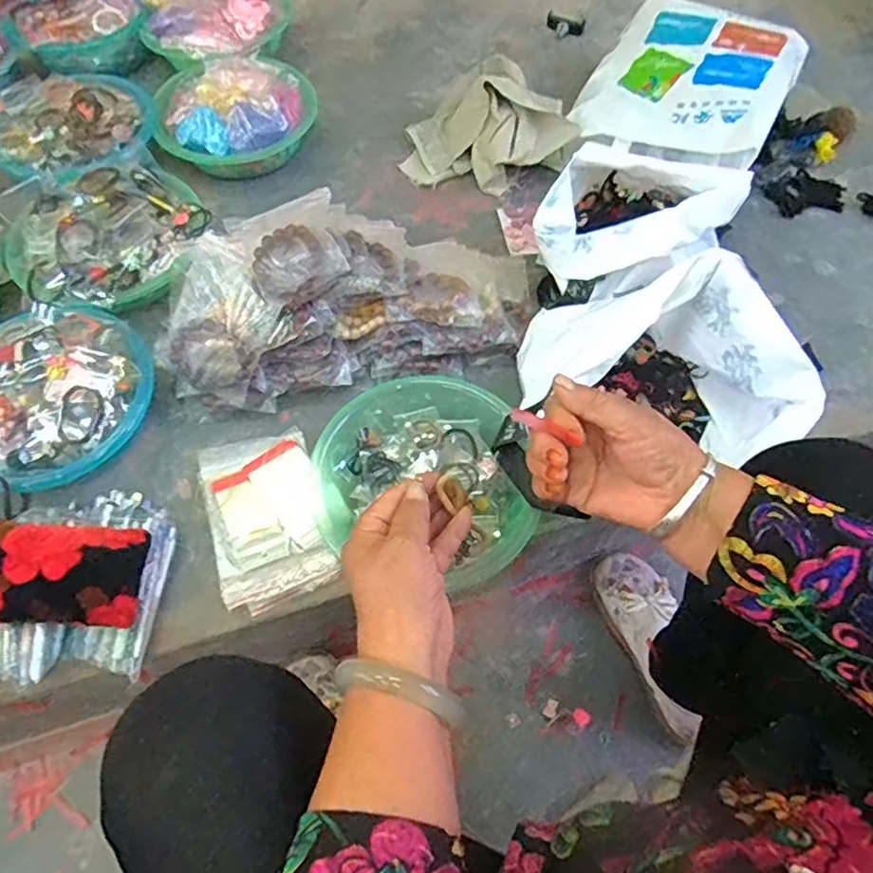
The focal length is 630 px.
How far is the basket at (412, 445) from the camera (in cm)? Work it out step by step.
Edges: (317, 519), (540, 519)
Actual size ≈ 24.2 cm
Size in pixels = 540 - 317 = 223 px
Depth = focal length · actual size / size in pixels = 630 · 24.2 / 223 = 68.4 cm
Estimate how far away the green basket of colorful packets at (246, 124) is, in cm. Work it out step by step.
Edges: (156, 113), (318, 113)
Actual size ≈ 24.4 cm
Size in pixels = 318 - 156 = 162 px
Depth = focal length · actual size / size in pixels = 630 · 24.4 / 162 = 94.9 cm
